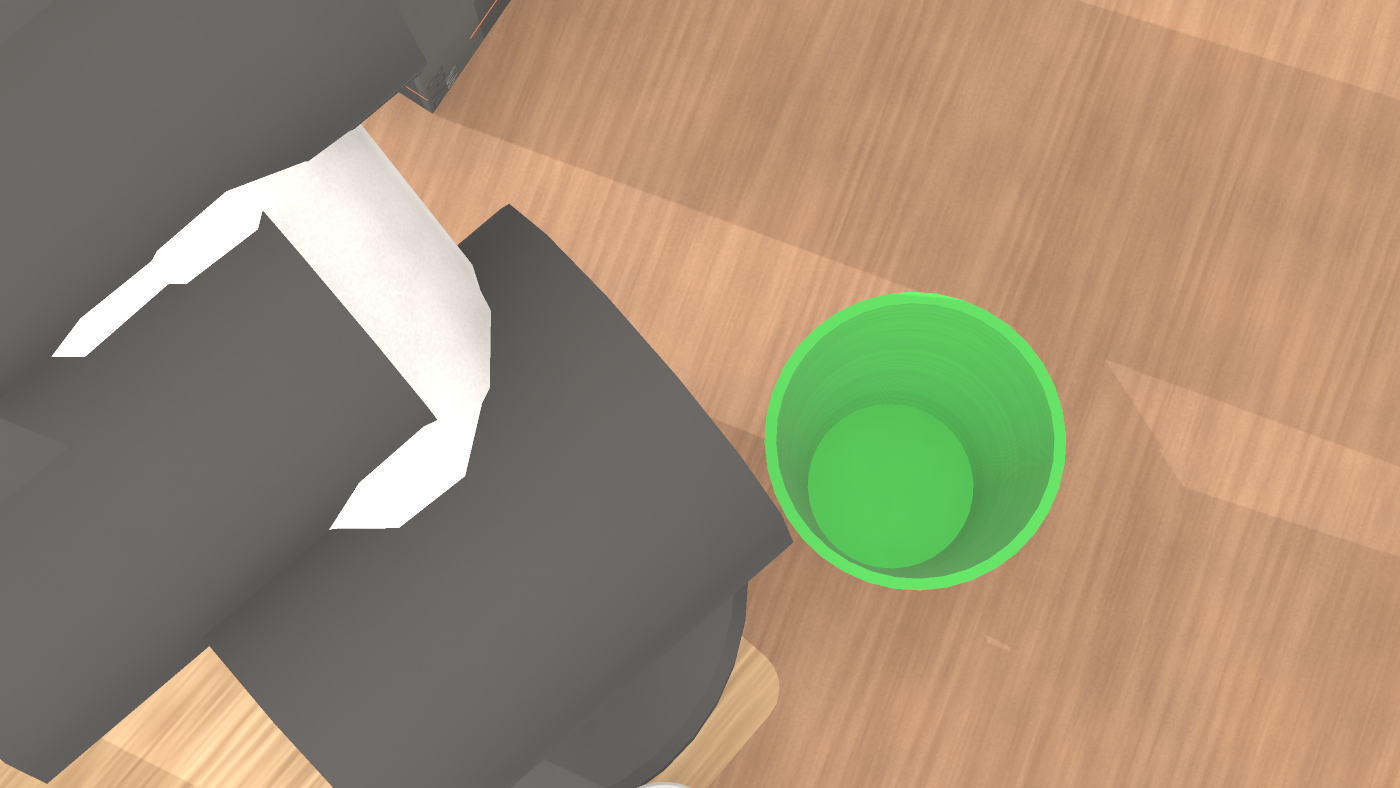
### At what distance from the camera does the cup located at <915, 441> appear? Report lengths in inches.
Approximately 31.8 inches

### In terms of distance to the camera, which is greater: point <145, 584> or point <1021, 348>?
Point <1021, 348>

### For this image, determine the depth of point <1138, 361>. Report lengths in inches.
Approximately 32.1 inches

